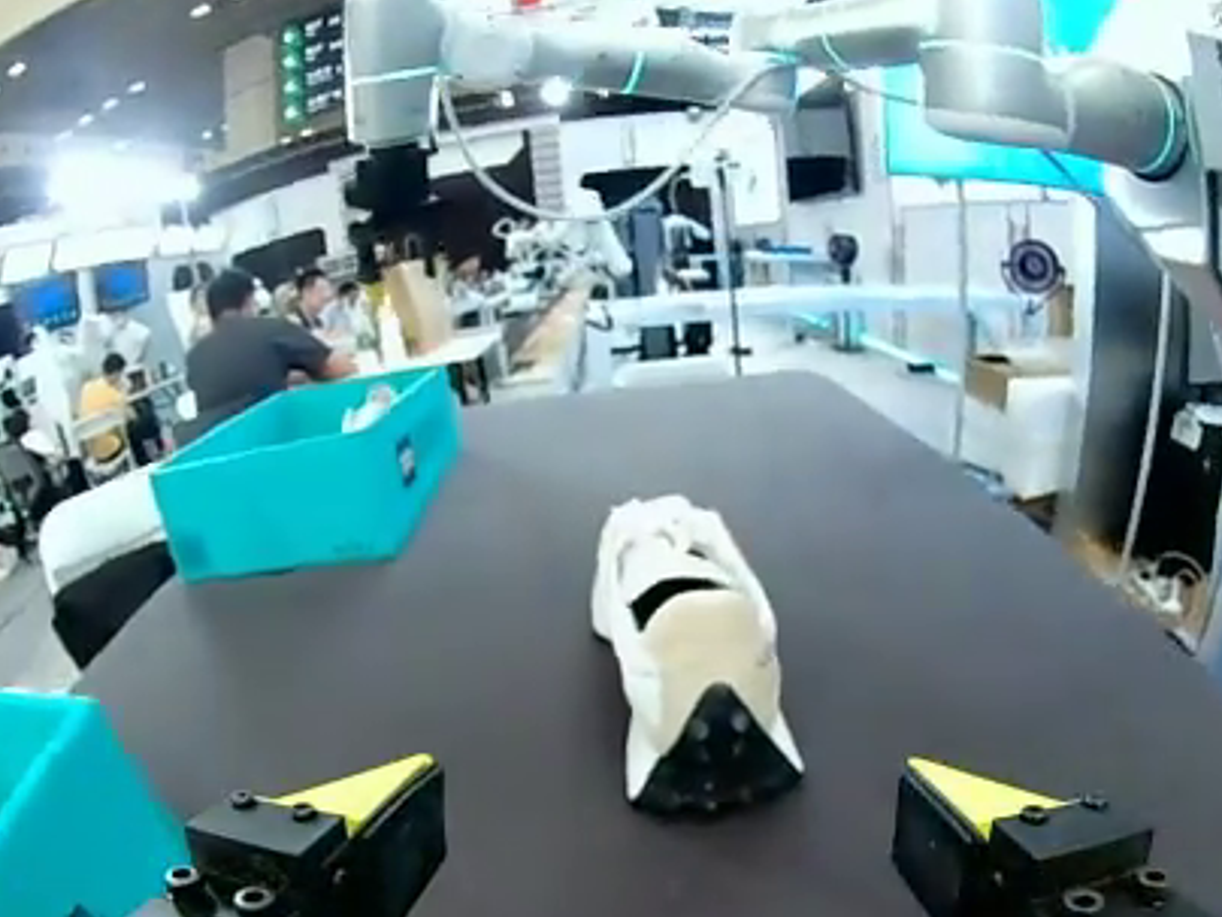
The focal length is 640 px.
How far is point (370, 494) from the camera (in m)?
0.586
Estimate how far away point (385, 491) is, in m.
0.608
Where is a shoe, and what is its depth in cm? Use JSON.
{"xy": [685, 615], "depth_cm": 28.4}
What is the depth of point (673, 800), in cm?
30.4
